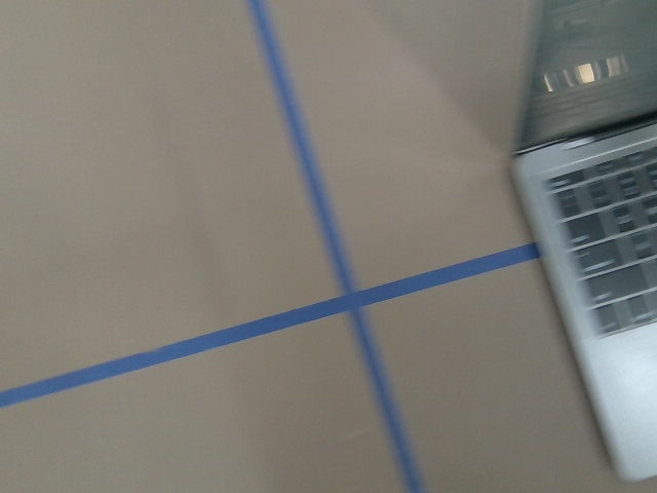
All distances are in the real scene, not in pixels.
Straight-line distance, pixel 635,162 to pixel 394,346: 19 cm.
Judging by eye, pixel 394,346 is 31 cm from the camera.
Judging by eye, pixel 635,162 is 29 cm from the camera.
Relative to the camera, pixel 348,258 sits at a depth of 31 cm.
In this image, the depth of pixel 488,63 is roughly 30 cm.
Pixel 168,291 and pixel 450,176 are 20 cm apart.
